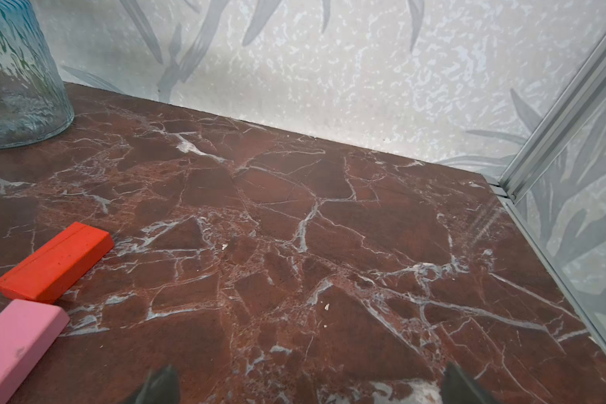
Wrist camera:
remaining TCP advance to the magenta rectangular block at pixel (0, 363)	1.1 in
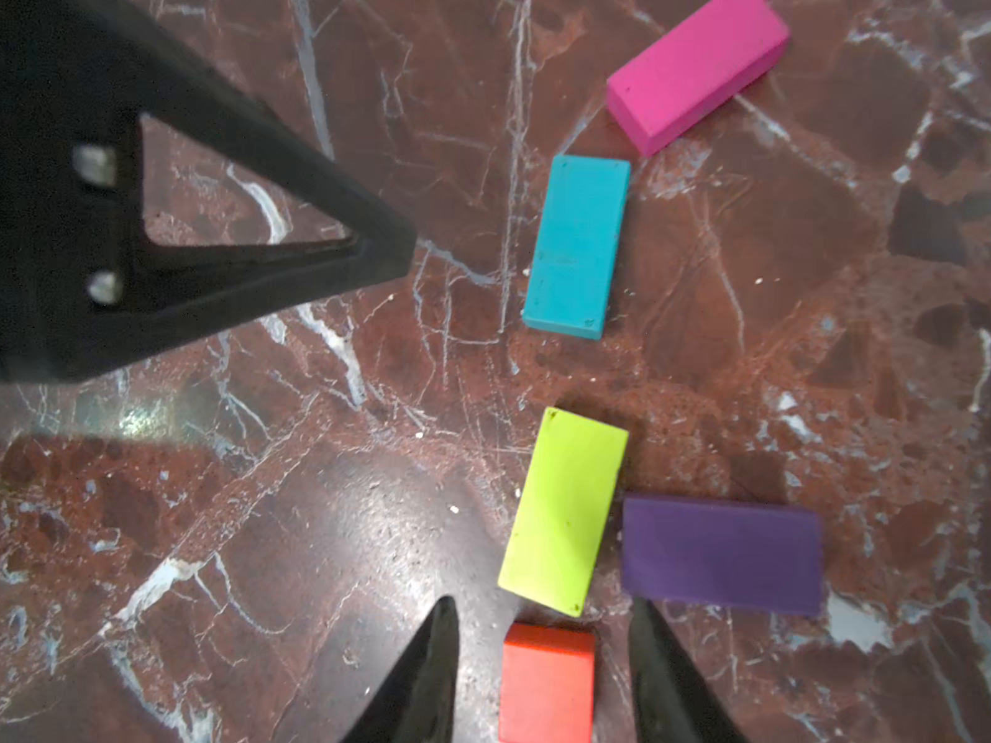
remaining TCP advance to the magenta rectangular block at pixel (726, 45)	4.9 in
